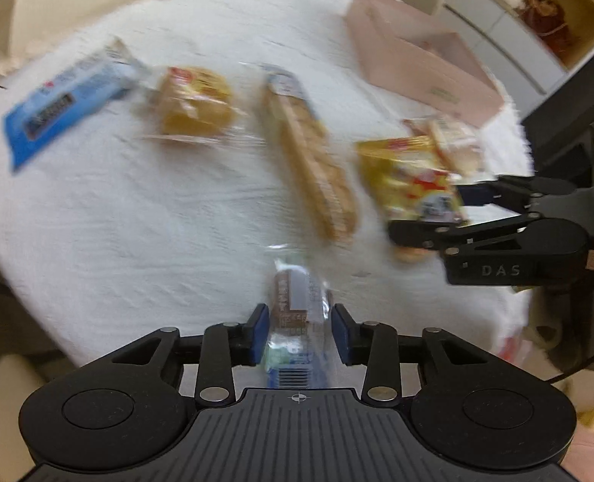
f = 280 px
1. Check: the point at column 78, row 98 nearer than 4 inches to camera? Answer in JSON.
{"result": false}
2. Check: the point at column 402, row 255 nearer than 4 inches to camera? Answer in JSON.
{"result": false}
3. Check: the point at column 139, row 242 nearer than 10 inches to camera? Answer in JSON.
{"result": true}
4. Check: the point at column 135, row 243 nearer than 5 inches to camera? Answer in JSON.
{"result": false}
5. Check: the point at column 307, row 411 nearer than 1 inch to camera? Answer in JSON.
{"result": false}
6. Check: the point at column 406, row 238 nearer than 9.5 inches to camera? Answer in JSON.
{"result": true}
